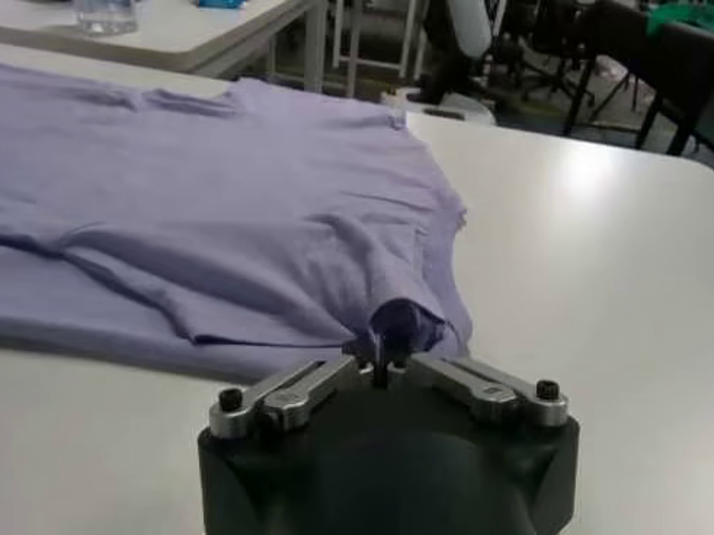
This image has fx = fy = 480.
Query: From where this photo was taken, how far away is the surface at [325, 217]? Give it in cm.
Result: 30.0
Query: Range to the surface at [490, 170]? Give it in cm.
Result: 41.7
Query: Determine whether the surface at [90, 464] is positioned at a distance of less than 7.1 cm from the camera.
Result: no
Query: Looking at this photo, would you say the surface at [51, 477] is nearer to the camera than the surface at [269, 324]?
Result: yes
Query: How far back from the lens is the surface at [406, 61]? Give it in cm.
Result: 360.1
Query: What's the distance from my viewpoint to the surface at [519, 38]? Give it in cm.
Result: 347.6
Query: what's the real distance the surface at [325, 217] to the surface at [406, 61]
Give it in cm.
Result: 365.1
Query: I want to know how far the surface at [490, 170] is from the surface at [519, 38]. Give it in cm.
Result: 361.9
